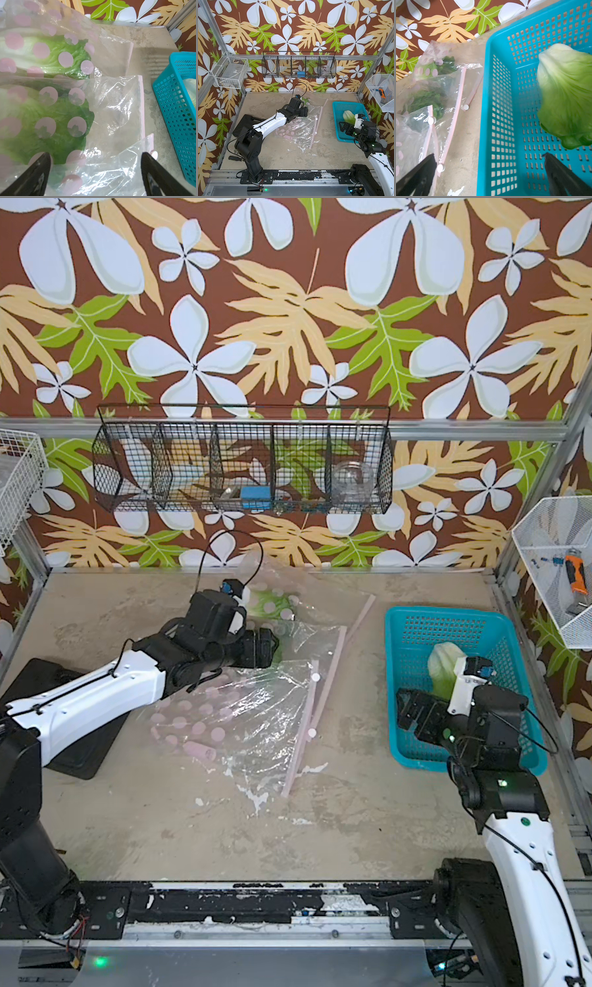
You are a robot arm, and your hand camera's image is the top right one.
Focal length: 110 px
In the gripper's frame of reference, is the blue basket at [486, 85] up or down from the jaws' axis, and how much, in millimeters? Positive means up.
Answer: 13
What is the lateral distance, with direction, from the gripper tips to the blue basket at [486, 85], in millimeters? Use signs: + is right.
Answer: -8
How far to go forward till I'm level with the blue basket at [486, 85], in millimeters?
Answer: 138
